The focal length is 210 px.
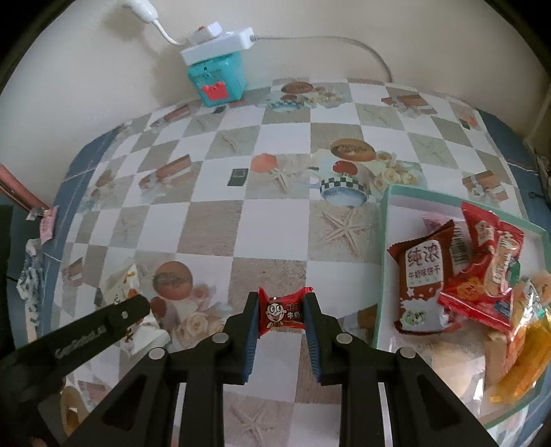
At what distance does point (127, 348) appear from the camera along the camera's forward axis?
14.0 cm

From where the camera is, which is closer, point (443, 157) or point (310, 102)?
point (443, 157)

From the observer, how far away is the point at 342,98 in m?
0.26

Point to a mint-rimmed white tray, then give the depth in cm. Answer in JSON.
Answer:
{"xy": [384, 240], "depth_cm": 15.1}

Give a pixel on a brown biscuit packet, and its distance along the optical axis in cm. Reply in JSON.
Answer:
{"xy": [423, 285], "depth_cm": 12.2}

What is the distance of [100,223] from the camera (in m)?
0.24

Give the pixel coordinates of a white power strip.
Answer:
[220,43]

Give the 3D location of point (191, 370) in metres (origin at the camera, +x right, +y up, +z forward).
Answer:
(-0.028, -0.041, 0.055)

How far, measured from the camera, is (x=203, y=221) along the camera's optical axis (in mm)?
210

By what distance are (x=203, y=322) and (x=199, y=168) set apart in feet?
0.60

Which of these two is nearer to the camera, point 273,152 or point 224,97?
point 273,152

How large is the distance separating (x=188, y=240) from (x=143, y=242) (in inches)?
2.68

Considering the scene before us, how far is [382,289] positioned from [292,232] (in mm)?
93

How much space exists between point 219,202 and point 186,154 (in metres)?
0.11

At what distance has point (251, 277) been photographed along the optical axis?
181mm

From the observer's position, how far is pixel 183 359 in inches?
2.43

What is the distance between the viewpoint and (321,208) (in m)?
0.20

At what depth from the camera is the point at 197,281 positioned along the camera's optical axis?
0.19 meters

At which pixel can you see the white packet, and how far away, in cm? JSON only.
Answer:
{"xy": [120, 282], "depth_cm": 15.7}

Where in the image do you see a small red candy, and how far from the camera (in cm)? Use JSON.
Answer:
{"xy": [280, 311], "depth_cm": 10.6}

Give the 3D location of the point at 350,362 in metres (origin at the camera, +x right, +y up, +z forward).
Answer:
(0.024, -0.041, 0.061)

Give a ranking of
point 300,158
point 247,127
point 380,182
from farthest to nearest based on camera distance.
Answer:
point 247,127, point 300,158, point 380,182
